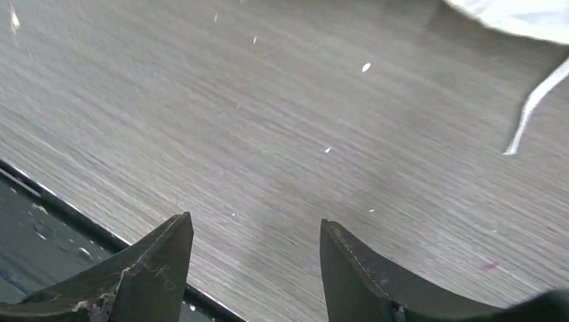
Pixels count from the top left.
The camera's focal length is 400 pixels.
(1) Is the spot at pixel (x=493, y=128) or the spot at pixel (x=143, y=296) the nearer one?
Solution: spot at pixel (x=143, y=296)
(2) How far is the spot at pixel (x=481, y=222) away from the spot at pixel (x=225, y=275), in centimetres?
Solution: 17.0
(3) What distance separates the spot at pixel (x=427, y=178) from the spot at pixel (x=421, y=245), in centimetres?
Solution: 4.4
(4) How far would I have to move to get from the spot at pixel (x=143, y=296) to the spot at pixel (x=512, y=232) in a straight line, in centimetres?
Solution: 24.2
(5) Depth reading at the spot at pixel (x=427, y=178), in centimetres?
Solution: 26.5
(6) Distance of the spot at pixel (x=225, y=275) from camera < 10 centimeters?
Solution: no
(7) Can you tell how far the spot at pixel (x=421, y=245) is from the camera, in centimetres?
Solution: 25.9
